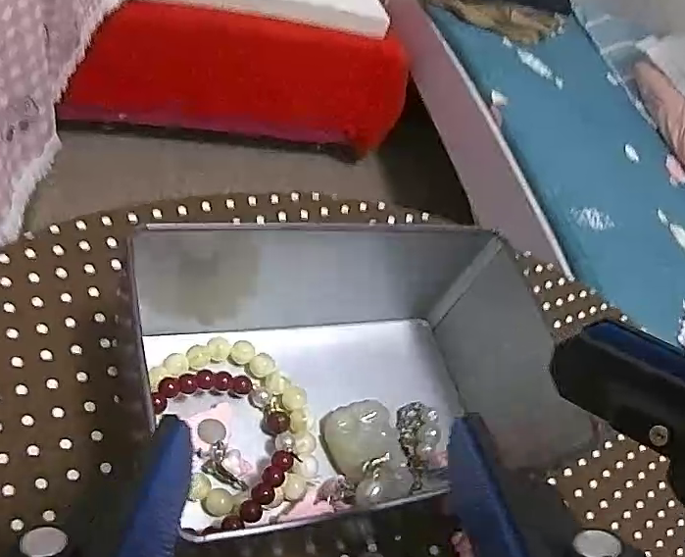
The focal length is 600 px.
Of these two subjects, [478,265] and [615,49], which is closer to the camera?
[478,265]

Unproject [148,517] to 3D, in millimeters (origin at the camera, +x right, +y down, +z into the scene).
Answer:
(-30, 37, 86)

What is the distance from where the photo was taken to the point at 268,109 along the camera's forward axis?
1275 mm

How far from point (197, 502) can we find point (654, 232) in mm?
1059

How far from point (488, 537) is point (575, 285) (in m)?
0.288

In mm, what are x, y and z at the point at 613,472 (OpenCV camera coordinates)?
(136, 97, 272)

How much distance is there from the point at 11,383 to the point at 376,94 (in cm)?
122.1

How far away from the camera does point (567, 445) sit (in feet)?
0.644

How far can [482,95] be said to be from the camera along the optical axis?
111.6 centimetres

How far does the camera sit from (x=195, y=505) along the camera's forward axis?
7.58 inches

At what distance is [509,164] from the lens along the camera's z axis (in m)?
1.025

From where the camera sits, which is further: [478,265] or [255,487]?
[478,265]

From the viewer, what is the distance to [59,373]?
0.205 meters

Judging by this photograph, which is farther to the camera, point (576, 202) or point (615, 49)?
point (615, 49)

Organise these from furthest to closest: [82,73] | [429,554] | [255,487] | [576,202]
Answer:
[82,73]
[576,202]
[429,554]
[255,487]

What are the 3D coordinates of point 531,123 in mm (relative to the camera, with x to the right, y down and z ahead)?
(360, -294, 1088)

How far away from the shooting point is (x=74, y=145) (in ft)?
3.909

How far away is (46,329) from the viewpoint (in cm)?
21.4

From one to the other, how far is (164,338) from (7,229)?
1.683 feet

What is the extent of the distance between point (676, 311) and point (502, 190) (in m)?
0.374

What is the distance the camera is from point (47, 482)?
7.08 inches

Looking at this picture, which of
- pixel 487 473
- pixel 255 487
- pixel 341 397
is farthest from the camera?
pixel 341 397

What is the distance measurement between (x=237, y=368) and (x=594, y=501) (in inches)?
6.99
